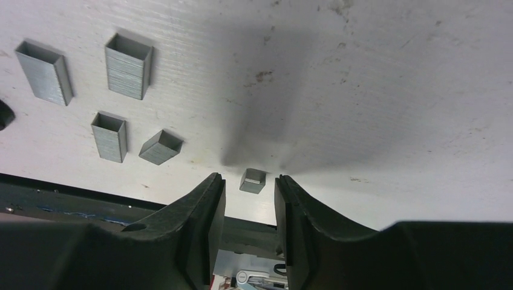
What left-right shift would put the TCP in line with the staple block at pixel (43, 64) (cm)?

Left: 7.3 centimeters.

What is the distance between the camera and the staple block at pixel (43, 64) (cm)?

About 9.4 centimeters.

